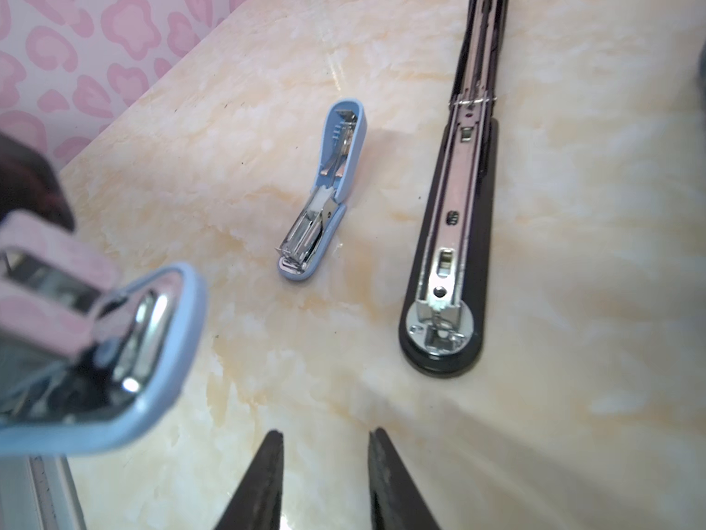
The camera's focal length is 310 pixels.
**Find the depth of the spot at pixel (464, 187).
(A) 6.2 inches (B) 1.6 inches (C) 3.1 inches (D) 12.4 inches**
A

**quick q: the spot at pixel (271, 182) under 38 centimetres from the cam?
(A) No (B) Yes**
B

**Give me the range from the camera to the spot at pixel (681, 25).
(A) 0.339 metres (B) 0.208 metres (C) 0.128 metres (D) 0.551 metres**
B

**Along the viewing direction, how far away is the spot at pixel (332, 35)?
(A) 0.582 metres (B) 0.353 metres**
B

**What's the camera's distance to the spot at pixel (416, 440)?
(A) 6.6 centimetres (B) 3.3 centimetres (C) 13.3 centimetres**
C

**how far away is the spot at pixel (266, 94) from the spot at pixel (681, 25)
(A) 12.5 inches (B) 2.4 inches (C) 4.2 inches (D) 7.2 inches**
A

